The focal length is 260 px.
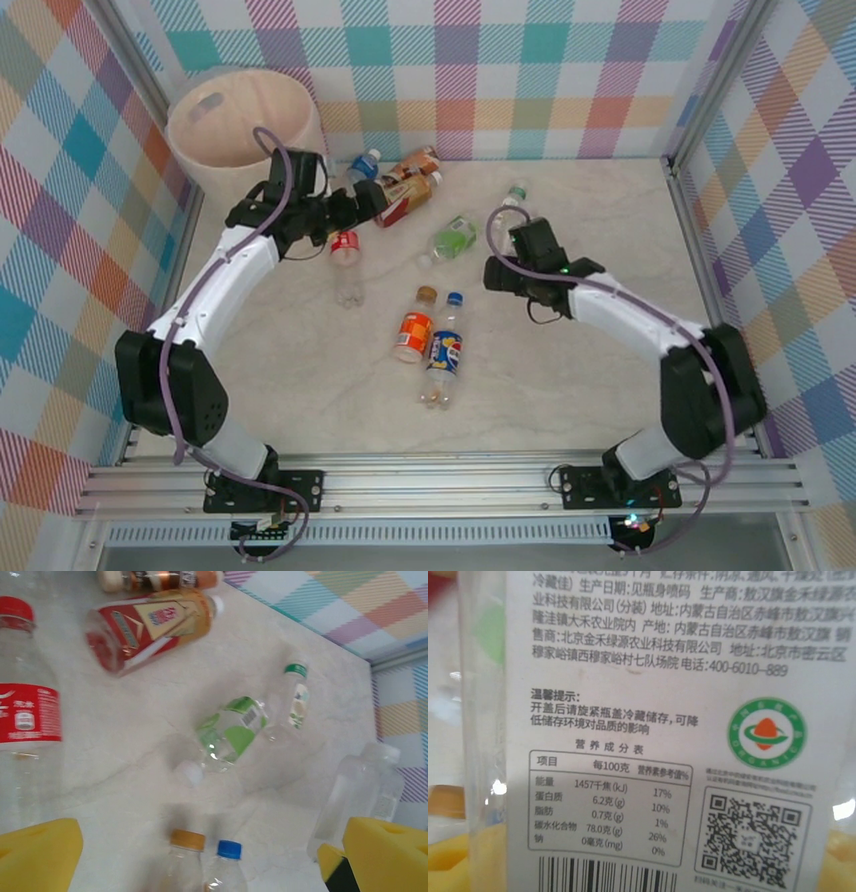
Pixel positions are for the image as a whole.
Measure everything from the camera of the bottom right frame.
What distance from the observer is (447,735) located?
0.816 ft

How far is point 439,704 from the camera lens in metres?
0.201

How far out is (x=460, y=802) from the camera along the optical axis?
200mm

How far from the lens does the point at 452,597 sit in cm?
28.0

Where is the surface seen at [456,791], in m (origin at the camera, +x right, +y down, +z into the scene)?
(-0.141, 0.045, 0.200)

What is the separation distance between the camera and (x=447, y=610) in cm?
27.8

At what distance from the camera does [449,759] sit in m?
0.243

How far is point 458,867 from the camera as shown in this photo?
2.39 inches

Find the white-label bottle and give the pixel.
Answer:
(649, 739)

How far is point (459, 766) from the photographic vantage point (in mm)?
240
